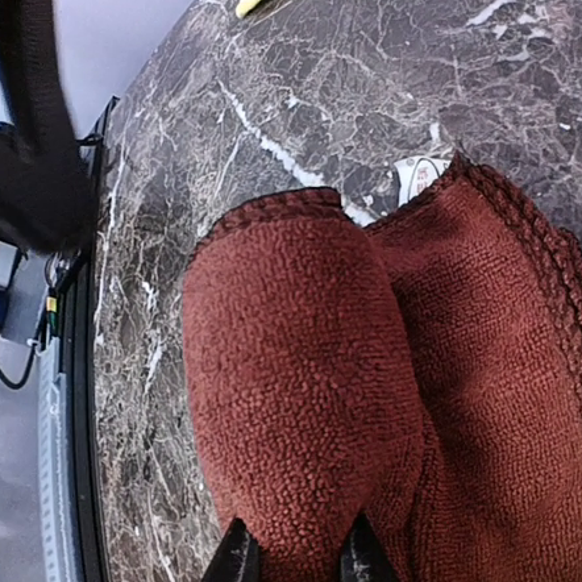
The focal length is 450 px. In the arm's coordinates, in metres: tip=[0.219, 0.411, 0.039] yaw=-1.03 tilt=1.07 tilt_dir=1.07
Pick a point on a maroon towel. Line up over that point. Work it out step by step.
Maroon towel: at (428, 371)
Going straight down, the gripper lands at: (298, 530)
Error right in the picture ~ 0.027 m
Error up in the picture ~ 0.035 m
Picture right, in the arm's axes = (cos(yaw), sin(yaw)) = (cos(-1.03), sin(-1.03)) = (0.515, -0.857)
Picture up, in the arm's axes = (-sin(yaw), cos(yaw)) = (0.857, 0.515)
Move = error right * picture right + error up * picture up = 0.027 * (0.515, -0.857) + 0.035 * (0.857, 0.515) = (0.044, -0.005) m
New position = tip + move = (0.219, 0.411) + (0.044, -0.005) = (0.263, 0.406) m
Length of the move = sqrt(0.044**2 + (-0.005)**2) = 0.044 m
Lined up before the move (within 0.02 m)? 0.044 >= 0.02, so no
